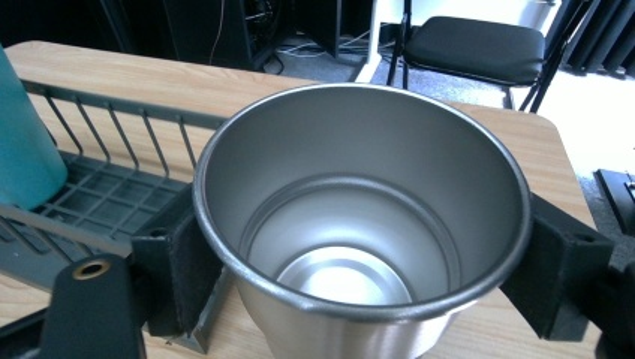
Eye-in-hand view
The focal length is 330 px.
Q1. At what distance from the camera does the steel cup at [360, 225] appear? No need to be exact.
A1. Its depth is about 134mm.

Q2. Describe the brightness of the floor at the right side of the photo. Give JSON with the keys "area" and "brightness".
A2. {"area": "floor at the right", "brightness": "very bright, with a washed-out patch"}

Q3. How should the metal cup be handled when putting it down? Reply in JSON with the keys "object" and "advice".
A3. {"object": "metal cup", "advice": "Keep it upright, lower it gently onto a clear part of the table, and open the gripper only once it is resting flat."}

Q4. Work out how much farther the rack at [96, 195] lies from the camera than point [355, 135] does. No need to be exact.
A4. Around 108mm deeper.

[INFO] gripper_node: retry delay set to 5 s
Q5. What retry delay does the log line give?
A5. 5 s

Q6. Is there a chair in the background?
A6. Yes, a black chair stands behind the table.

